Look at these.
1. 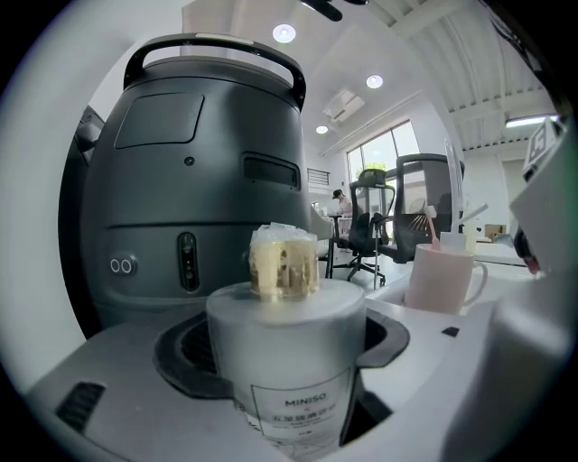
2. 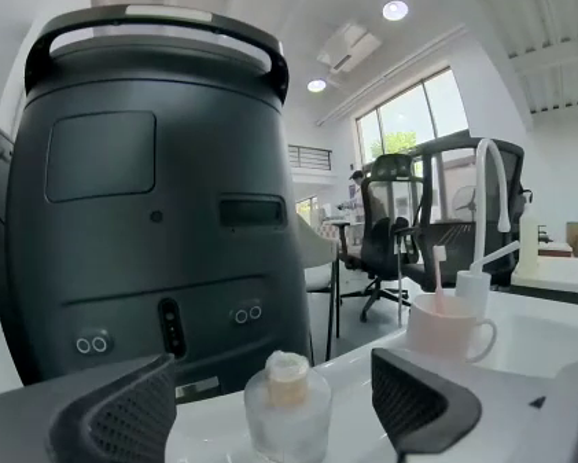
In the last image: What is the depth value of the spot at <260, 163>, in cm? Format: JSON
{"result_cm": 33.6}
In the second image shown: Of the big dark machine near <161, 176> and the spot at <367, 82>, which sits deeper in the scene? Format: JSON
{"result": "spot at <367, 82>"}
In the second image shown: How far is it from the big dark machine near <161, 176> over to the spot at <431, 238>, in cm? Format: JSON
{"result_cm": 93.1}
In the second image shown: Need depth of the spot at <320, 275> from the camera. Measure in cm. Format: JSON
{"result_cm": 94.4}
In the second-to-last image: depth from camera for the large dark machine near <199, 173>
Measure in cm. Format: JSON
{"result_cm": 17.5}
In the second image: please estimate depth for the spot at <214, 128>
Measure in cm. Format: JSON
{"result_cm": 29.1}
